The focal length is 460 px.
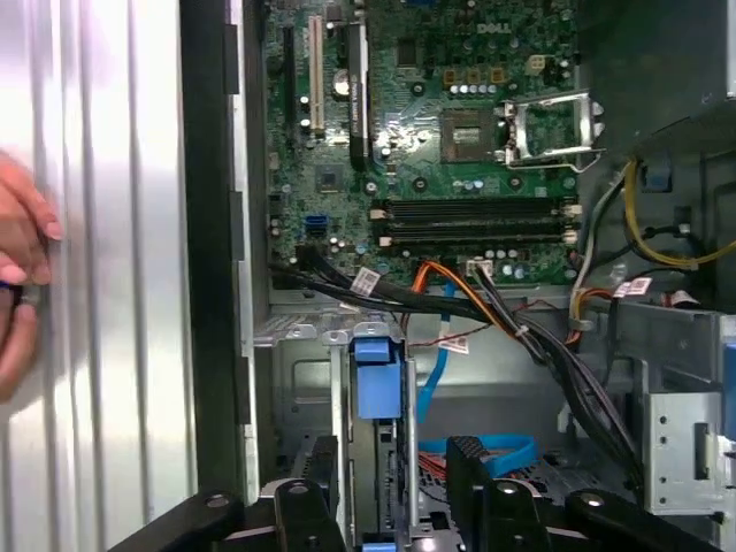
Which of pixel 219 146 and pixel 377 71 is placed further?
pixel 377 71

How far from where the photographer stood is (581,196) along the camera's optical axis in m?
0.369

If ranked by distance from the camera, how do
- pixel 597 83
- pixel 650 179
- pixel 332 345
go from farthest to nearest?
pixel 650 179 > pixel 597 83 > pixel 332 345

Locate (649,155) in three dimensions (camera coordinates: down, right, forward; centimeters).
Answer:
(-9.3, 21.2, 33.7)

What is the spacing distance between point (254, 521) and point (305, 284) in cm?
21.9

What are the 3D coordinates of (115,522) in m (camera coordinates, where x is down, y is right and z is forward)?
(0.207, -0.214, 0.387)

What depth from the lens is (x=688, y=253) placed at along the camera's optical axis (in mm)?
365

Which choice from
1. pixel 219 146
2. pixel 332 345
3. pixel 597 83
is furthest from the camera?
pixel 597 83

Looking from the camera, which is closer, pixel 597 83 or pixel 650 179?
pixel 597 83

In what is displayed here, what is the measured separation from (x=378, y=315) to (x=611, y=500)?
0.208 metres

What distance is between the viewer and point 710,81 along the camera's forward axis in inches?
9.05

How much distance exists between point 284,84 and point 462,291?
0.684ft

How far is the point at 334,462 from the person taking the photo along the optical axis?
0.128m

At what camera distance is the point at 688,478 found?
221 millimetres

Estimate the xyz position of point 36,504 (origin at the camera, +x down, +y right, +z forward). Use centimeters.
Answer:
(19.1, -28.1, 38.6)

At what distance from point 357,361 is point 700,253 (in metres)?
0.315

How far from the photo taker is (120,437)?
38.5 centimetres

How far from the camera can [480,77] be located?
35.6cm

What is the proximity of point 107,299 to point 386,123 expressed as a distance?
0.273m

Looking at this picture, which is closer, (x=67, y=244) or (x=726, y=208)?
(x=726, y=208)

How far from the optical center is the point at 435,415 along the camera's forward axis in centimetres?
38.3

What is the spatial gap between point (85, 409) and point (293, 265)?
0.222 meters

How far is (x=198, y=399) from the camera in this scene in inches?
8.10
